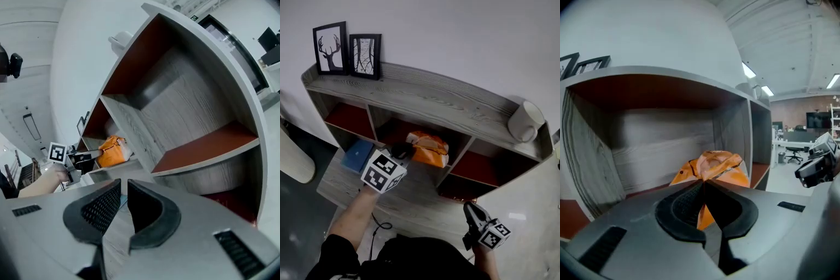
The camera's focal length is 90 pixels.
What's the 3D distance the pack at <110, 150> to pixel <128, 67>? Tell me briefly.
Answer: That's roughly 264mm.
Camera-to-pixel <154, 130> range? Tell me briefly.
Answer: 334mm, roughly.
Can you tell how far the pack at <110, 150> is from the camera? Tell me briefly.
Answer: Approximately 313mm.
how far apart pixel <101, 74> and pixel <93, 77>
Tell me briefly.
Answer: Estimated: 76mm.
